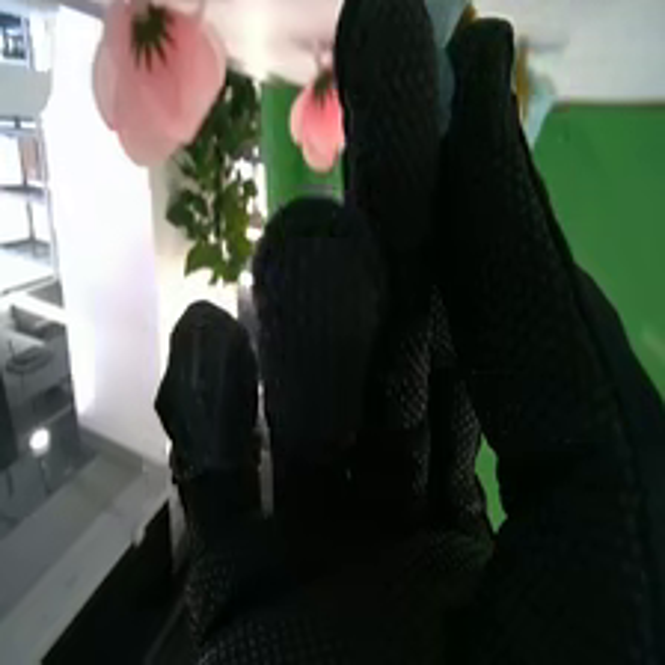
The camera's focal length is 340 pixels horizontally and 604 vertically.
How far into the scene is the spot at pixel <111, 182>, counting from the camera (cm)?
I'd say 240.8 centimeters.
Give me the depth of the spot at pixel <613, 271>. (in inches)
The spot at pixel <613, 271> sits about 38.8 inches away.
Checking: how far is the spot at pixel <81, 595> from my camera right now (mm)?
Somewhere near 2325 millimeters.
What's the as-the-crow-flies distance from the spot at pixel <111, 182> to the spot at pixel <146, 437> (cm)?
About 115.8 centimeters apart.
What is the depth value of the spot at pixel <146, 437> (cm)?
About 275.7 centimeters from the camera.
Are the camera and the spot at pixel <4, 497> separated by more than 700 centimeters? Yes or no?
no
